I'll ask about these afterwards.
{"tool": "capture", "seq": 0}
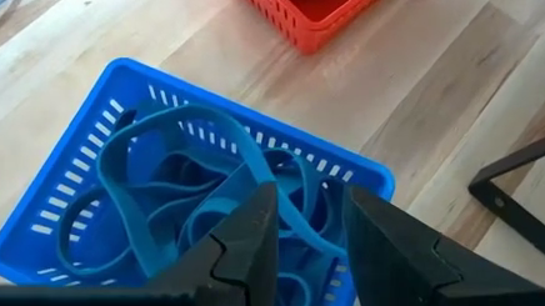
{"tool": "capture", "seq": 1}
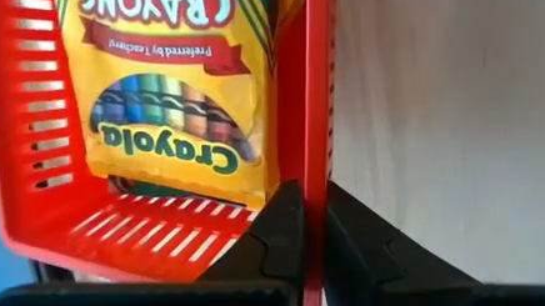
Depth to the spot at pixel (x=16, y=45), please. 14.9 centimeters
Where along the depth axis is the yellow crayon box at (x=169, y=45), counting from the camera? 13.6 centimeters
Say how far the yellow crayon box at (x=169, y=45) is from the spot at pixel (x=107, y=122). 4.4 centimeters
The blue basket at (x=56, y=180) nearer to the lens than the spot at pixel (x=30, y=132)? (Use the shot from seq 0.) yes
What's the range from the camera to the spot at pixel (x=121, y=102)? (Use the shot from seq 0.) 21.0 centimeters
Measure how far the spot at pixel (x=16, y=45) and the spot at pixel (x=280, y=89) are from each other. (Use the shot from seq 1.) 10.1 centimeters
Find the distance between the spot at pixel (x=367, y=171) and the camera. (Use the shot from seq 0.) 19.0 centimeters
